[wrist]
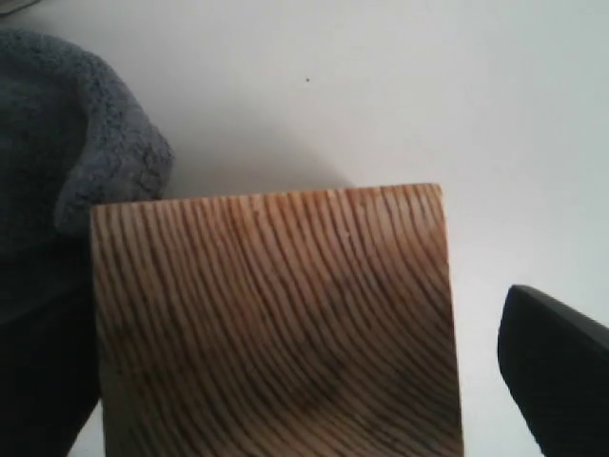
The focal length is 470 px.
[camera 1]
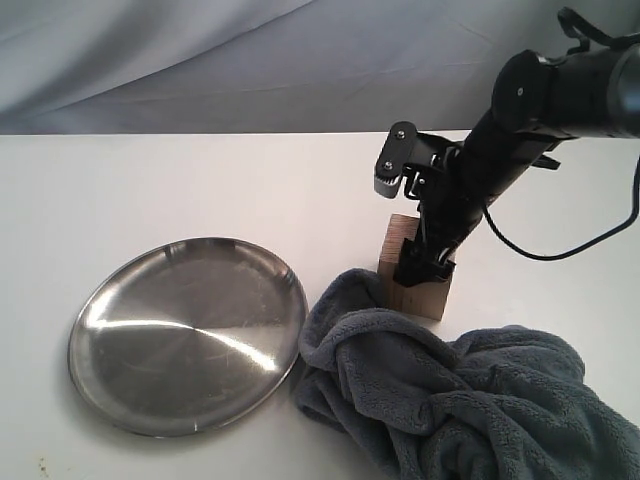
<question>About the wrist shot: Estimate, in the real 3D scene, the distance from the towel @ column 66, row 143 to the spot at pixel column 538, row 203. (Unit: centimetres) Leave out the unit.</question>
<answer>18.3</answer>
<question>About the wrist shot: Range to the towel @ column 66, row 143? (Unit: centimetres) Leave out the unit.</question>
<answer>14.9</answer>
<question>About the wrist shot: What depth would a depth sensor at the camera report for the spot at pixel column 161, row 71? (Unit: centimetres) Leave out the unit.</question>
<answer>18.1</answer>
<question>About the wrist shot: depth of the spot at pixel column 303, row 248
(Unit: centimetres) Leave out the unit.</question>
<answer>10.6</answer>
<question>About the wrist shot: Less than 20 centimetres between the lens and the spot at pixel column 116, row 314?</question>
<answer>Yes</answer>
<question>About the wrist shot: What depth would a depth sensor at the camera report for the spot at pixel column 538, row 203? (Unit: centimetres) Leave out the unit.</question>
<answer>20.0</answer>
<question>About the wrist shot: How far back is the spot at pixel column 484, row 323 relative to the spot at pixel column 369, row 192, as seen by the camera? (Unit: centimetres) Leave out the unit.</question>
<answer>8.8</answer>
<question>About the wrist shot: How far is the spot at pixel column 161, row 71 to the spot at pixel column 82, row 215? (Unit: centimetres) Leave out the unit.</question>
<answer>8.2</answer>
